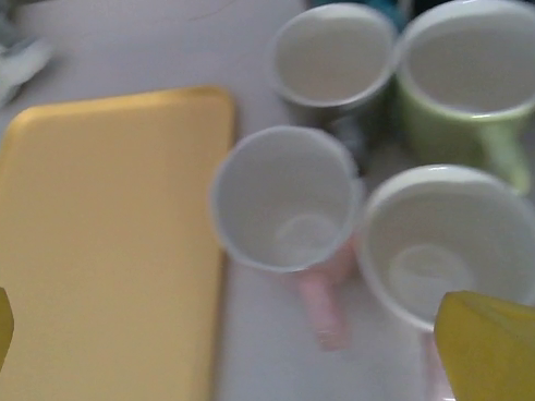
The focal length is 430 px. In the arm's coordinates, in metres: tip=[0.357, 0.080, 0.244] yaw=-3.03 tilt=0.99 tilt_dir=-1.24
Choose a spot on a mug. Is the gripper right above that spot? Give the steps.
Mug: pixel (288, 192)
Going straight down, the gripper lands at: (329, 360)
Offset right in the picture: about -0.011 m
Offset up in the picture: about 0.104 m
Picture right, in the arm's axes = (cos(yaw), sin(yaw)) = (cos(-3.03), sin(-3.03)) = (-0.994, -0.111)
Picture up, in the arm's axes = (-sin(yaw), cos(yaw)) = (0.111, -0.994)
Move = offset right * picture right + offset up * picture up = -0.011 * (-0.994, -0.111) + 0.104 * (0.111, -0.994) = (0.022, -0.102) m
Goal = tip + move = (0.357, 0.080) + (0.022, -0.102) = (0.379, -0.022) m
Distance to move = sqrt(0.022^2 + (-0.102)^2) = 0.104 m
Lined up (within 0.02 m)? 0.104 >= 0.02, so no
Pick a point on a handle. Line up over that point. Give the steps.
Handle: pixel (324, 312)
Going straight down, the gripper lands at: (329, 360)
Offset right in the picture: about 0.010 m
Offset up in the picture: about 0.017 m
Picture right, in the arm's axes = (cos(yaw), sin(yaw)) = (cos(-3.03), sin(-3.03)) = (-0.994, -0.111)
Picture up, in the arm's axes = (-sin(yaw), cos(yaw)) = (0.111, -0.994)
Move = offset right * picture right + offset up * picture up = 0.010 * (-0.994, -0.111) + 0.017 * (0.111, -0.994) = (-0.008, -0.018) m
Goal = tip + move = (0.357, 0.080) + (-0.008, -0.018) = (0.349, 0.062) m
Distance to move = sqrt((-0.008)^2 + (-0.018)^2) = 0.01970 m
Lined up before moving (within 0.02 m)? 0.01970 < 0.02, so yes
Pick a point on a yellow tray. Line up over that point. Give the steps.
Yellow tray: pixel (92, 230)
Going straight down, the gripper lands at: (329, 360)
Offset right in the picture: about -0.200 m
Offset up in the picture: about 0.110 m
Picture right, in the arm's axes = (cos(yaw), sin(yaw)) = (cos(-3.03), sin(-3.03)) = (-0.994, -0.111)
Picture up, in the arm's axes = (-sin(yaw), cos(yaw)) = (0.111, -0.994)
Move = offset right * picture right + offset up * picture up = -0.200 * (-0.994, -0.111) + 0.110 * (0.111, -0.994) = (0.211, -0.087) m
Goal = tip + move = (0.357, 0.080) + (0.211, -0.087) = (0.568, -0.007) m
Distance to move = sqrt(0.211^2 + (-0.087)^2) = 0.228 m
Lined up before moving (within 0.02 m)? 0.228 >= 0.02, so no
